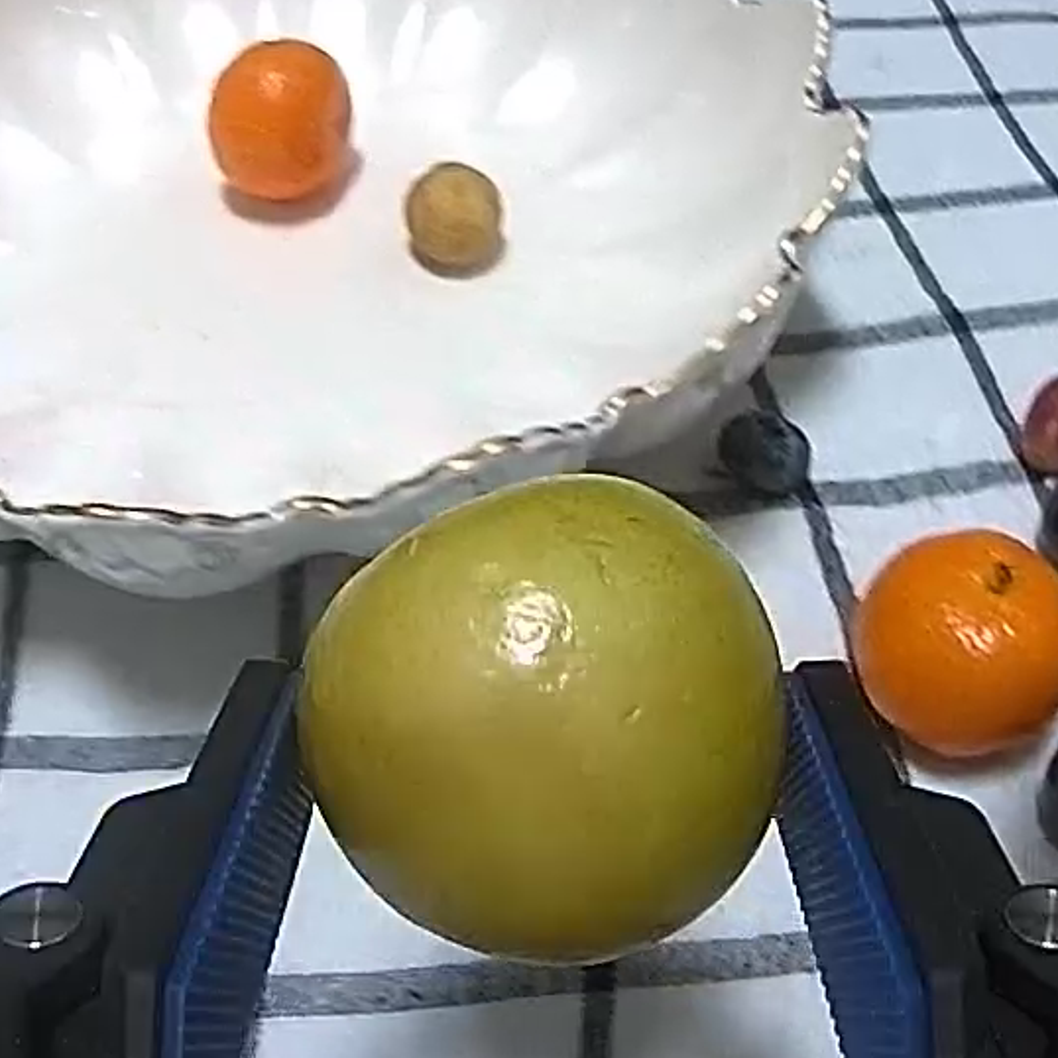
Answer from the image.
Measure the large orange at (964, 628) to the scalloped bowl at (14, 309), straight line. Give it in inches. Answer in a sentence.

The 3D distance between the large orange at (964, 628) and the scalloped bowl at (14, 309) comes to 9.7 in.

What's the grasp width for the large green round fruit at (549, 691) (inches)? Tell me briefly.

The large green round fruit at (549, 691) measures 1.7 in across.

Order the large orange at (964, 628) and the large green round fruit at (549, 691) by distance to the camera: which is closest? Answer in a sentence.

Between the large orange at (964, 628) and the large green round fruit at (549, 691), the one that comes first in depth is the large green round fruit.

